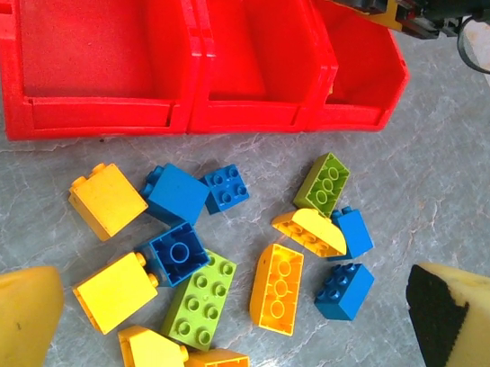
To push the blue block at [338, 301] away from the green brick at [197, 306], which side of the blue block at [338, 301] does my hand go on, right or left, from the camera's view?
left
In a swap of the blue brick at [174, 255] and the blue block at [338, 301], is the blue block at [338, 301]'s trip across the image toward the right or left?
left
